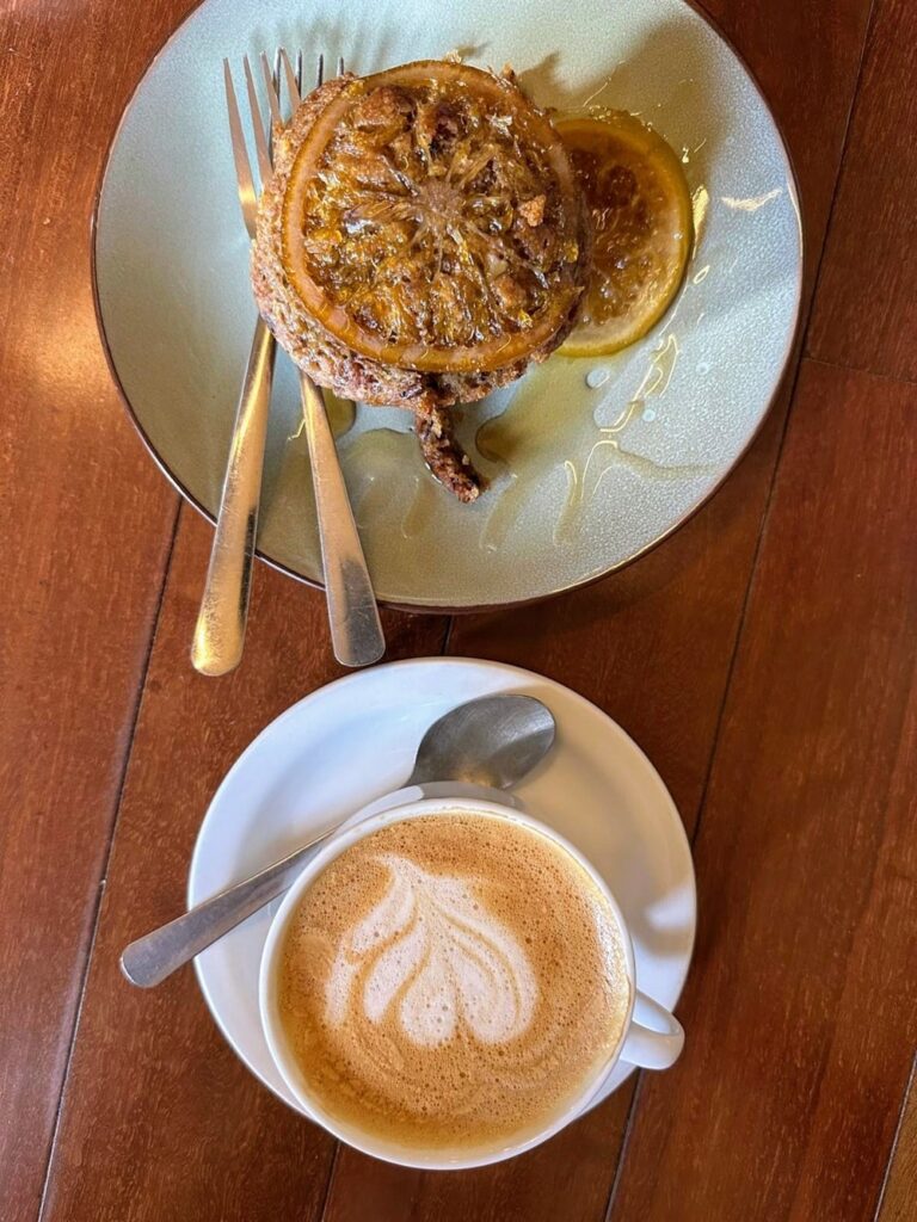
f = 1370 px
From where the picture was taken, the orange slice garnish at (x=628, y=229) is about 41 cm away.
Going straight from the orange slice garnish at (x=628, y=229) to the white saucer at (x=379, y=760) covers 18 cm.
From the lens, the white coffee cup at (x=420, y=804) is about 38 cm away.
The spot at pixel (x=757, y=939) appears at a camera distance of 44 cm.
